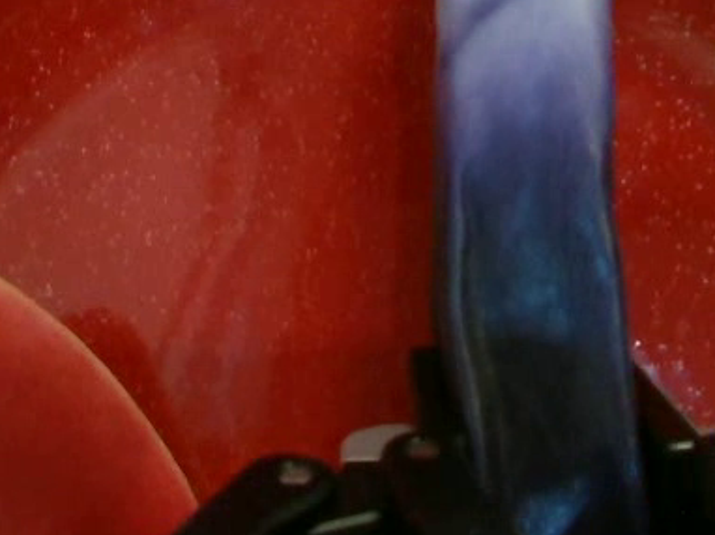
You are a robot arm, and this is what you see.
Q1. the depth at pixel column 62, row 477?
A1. 6.2 in

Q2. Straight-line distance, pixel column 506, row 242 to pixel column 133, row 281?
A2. 3.1 in

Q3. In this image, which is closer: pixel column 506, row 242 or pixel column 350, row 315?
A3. Pixel column 506, row 242

